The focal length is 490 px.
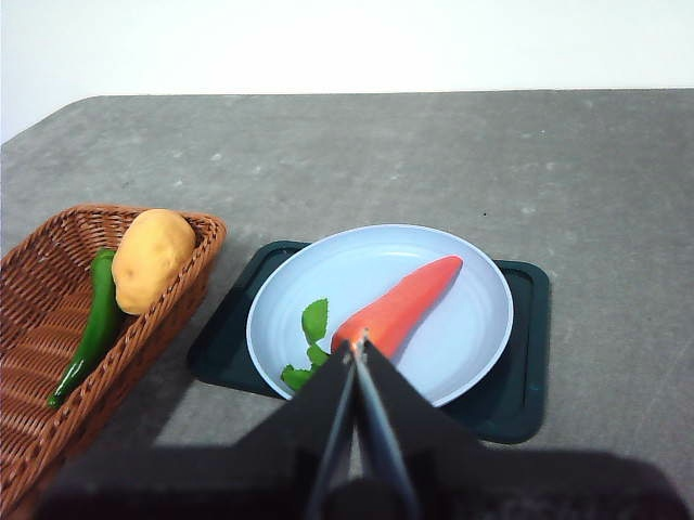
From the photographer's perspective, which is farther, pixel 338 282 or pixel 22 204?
pixel 22 204

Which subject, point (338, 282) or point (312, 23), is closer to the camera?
point (338, 282)

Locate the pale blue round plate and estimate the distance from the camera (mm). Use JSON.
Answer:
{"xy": [476, 325], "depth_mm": 367}

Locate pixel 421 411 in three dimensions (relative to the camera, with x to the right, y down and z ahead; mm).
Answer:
(12, 28, 91)

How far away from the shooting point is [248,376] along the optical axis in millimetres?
369

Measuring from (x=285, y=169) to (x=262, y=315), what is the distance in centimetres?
28.1

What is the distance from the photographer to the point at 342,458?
102 mm

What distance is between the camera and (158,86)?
2.899ft

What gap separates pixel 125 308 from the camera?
387 mm

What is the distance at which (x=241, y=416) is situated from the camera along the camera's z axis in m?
0.35

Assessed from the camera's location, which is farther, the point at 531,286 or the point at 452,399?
the point at 531,286

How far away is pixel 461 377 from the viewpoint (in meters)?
0.33

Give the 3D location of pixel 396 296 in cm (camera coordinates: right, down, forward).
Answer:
(3.0, 2.8, 36.4)

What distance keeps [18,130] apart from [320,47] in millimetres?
724

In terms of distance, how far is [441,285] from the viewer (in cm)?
38.8

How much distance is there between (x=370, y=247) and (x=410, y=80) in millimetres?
396

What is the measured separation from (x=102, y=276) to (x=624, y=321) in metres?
0.41

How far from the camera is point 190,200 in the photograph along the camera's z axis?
0.59 metres
